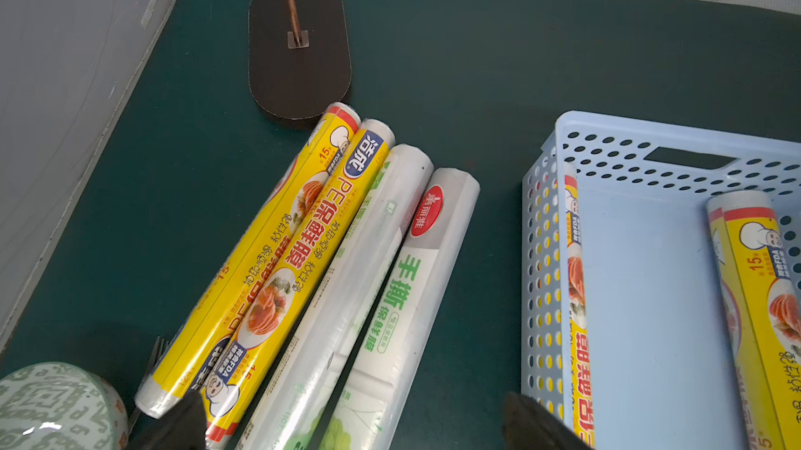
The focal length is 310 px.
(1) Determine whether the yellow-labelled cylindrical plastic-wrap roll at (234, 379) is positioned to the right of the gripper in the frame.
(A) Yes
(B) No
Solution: (B) No
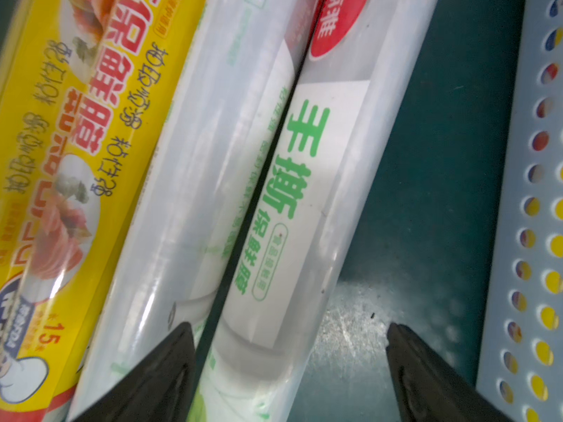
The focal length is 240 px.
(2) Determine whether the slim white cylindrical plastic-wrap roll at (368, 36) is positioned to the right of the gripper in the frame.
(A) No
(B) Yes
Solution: (B) Yes
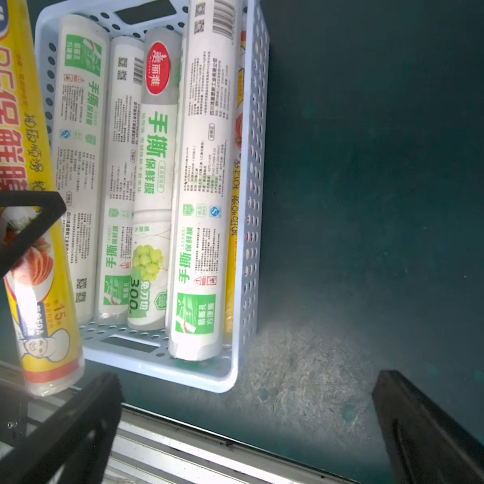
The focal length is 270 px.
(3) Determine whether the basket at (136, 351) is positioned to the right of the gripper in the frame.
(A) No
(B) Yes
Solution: (A) No
